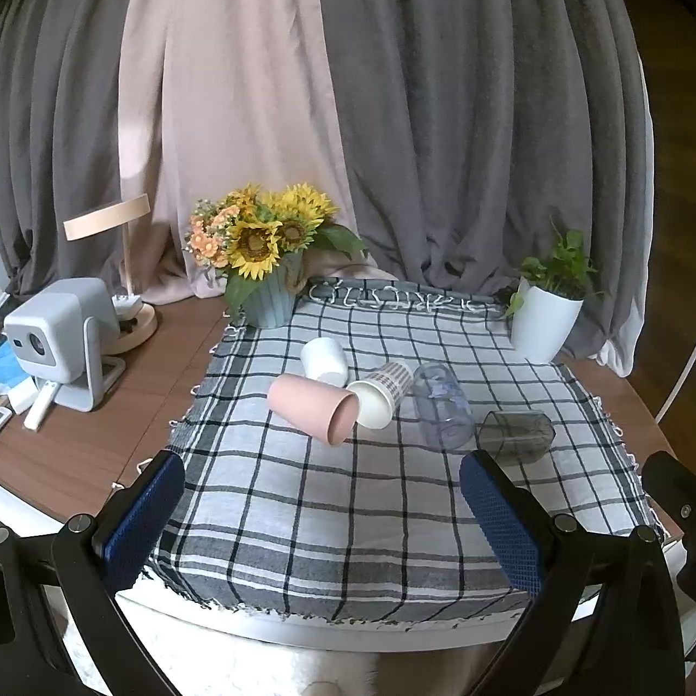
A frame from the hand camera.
**Which way could the projector slide in the image and risk hitting the pink cup, left or right?
A: right B: left**
A

**Drawing a vertical line through the projector, how many of the pink cup and the projector lie strictly to its right in the picture: one or none?
A: one B: none**
A

**To hold on to the white plant pot at [545, 318] for as long as possible while panning, which way should the camera go, left or right?
A: left B: right**
B

